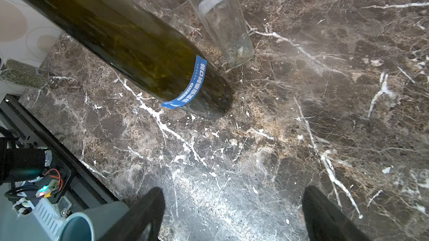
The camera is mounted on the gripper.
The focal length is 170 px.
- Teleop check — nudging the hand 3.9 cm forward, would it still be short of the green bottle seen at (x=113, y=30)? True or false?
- True
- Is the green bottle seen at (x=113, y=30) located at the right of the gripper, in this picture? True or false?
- False
